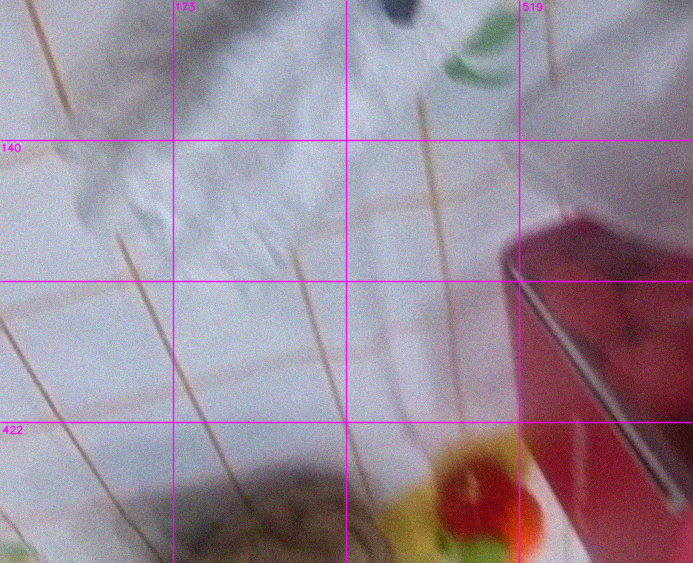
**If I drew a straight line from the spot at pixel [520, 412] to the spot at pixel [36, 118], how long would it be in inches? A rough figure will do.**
approximately 8 in

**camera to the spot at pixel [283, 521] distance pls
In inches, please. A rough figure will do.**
approximately 10 in

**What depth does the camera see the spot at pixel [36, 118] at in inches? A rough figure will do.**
approximately 7 in

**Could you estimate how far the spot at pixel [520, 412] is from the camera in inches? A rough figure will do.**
approximately 11 in

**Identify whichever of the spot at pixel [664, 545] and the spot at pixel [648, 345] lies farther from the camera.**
the spot at pixel [648, 345]

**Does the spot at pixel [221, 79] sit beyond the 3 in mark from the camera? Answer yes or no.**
yes

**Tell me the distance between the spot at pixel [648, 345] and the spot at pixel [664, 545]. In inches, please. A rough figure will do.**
approximately 2 in

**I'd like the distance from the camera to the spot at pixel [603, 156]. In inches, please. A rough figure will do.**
approximately 8 in

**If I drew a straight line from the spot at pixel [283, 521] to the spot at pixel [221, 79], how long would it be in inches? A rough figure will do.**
approximately 7 in

